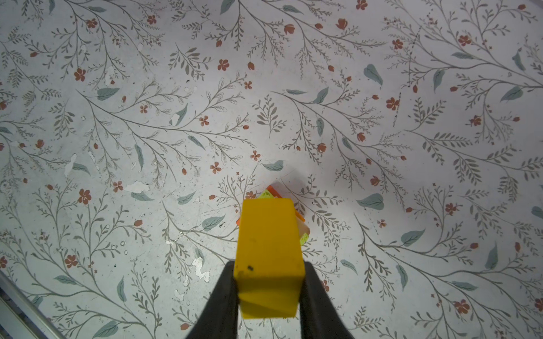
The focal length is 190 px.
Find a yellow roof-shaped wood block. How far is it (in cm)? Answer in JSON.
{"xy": [268, 270], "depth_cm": 7.6}
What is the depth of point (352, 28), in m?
0.267
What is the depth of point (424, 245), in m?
0.233
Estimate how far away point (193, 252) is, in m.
0.240
